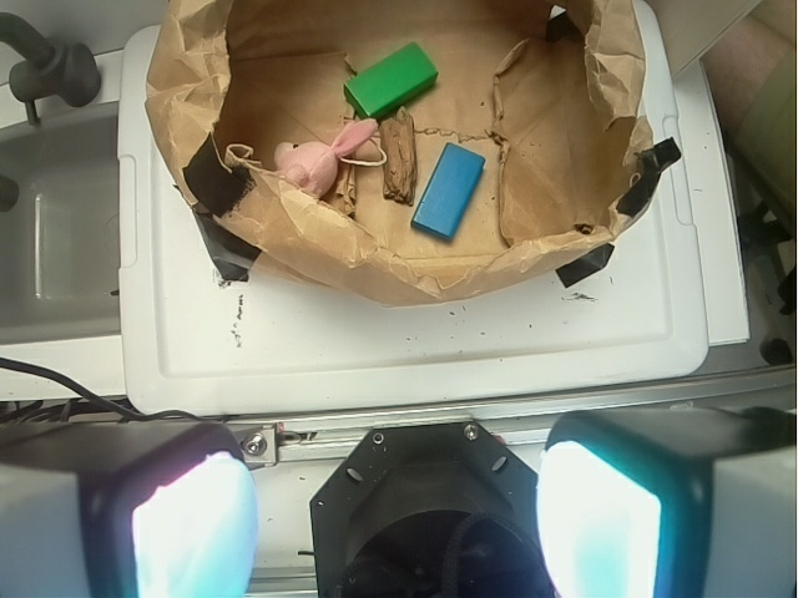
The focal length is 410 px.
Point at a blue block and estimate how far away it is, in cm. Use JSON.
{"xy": [449, 188], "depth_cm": 27.6}
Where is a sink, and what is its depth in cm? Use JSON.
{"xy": [56, 237], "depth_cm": 32.8}
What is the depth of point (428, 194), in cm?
27.6
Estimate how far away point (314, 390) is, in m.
0.281
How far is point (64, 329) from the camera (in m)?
0.299
